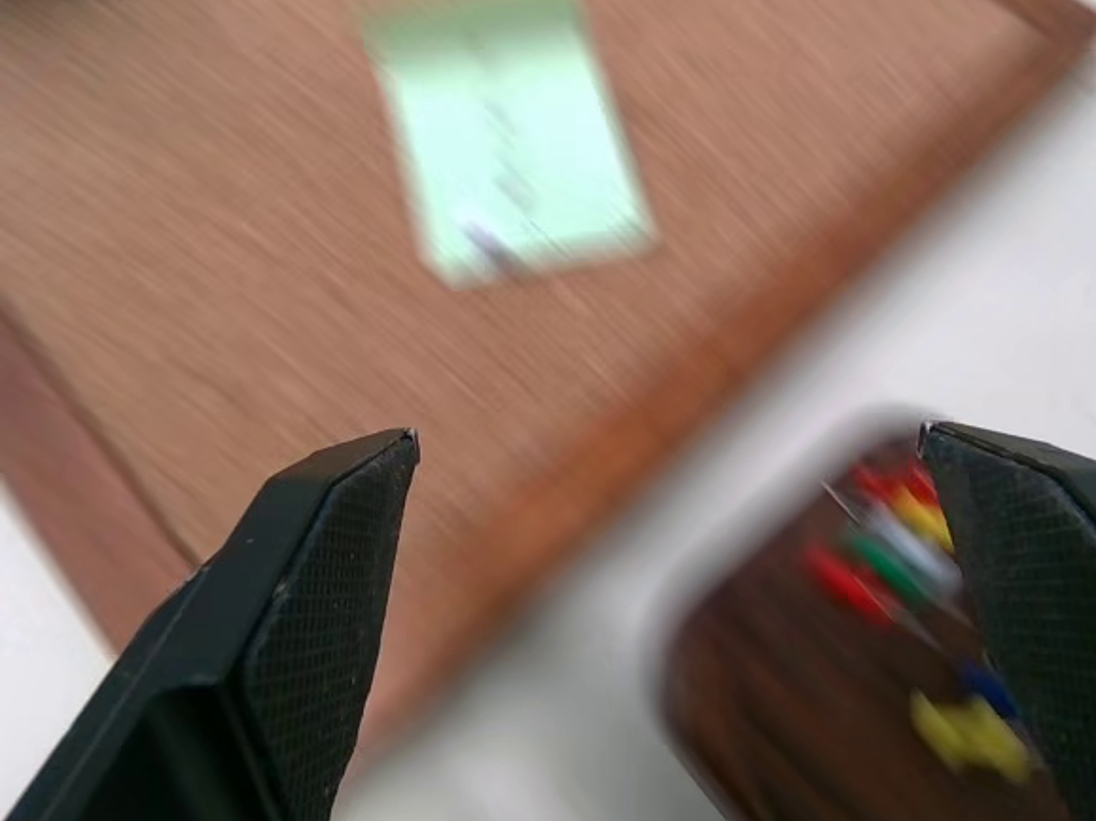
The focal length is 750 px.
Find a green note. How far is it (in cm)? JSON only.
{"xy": [523, 184], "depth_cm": 17.8}
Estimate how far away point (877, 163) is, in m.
0.188
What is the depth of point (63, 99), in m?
0.181
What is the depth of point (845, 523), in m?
0.148
